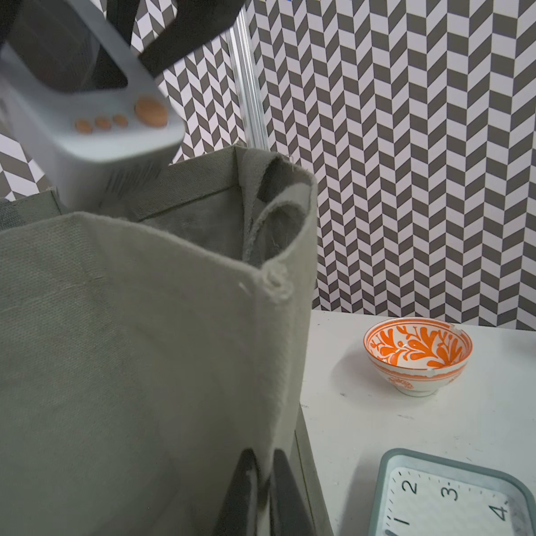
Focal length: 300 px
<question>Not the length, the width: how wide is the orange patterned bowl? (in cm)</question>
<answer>10.3</answer>
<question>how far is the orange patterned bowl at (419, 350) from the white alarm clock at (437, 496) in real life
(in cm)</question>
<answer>19.1</answer>
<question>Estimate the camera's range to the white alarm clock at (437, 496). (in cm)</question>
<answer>22.9</answer>
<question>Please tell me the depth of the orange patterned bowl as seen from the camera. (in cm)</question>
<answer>38.7</answer>
